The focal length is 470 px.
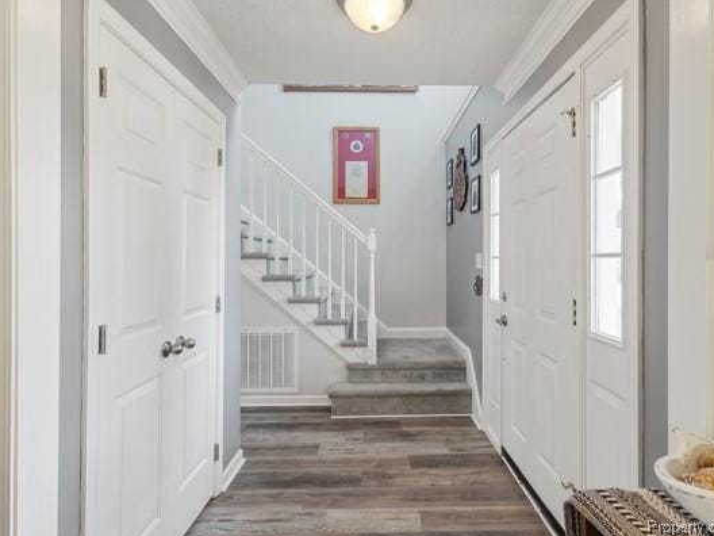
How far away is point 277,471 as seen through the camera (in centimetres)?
275

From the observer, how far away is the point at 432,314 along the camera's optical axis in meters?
5.09

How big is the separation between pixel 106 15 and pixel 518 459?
2.75 meters

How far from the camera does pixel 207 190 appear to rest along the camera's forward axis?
235cm

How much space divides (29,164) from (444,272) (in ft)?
14.2

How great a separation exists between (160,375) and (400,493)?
4.61 feet

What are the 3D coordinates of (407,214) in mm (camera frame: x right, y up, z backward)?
(558, 582, -5077)

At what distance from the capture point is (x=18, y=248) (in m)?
1.08

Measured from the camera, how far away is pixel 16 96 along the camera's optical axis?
3.51 feet

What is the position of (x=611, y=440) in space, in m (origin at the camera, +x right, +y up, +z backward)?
(0.90, -0.61, -1.61)

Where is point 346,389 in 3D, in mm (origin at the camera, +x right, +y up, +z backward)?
(-75, -945, -3656)

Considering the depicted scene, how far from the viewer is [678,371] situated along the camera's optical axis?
117 cm

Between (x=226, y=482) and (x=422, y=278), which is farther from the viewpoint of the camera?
(x=422, y=278)

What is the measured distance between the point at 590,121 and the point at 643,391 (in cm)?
100

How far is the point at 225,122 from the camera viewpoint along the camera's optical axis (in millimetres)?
2605

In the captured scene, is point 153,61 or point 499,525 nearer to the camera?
point 153,61

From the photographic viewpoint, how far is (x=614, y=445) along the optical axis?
1.59 m

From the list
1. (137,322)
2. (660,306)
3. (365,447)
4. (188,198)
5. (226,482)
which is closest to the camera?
(660,306)

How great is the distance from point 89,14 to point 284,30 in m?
0.98

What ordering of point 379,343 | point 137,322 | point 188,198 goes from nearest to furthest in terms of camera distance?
point 137,322
point 188,198
point 379,343

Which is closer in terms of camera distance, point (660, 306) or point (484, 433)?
point (660, 306)

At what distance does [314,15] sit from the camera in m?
2.02

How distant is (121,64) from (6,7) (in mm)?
505
